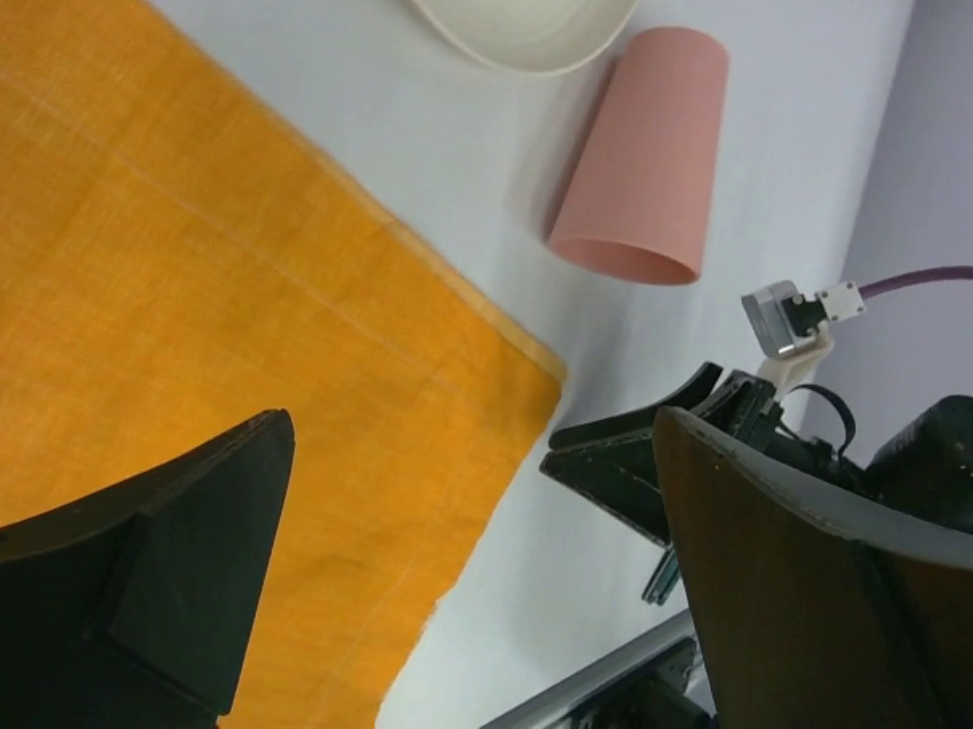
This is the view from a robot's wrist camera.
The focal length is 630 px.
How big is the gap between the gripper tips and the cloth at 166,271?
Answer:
~155 mm
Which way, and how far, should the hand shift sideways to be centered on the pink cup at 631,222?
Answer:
81 mm to the right
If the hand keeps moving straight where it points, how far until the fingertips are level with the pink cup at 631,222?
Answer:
~171 mm
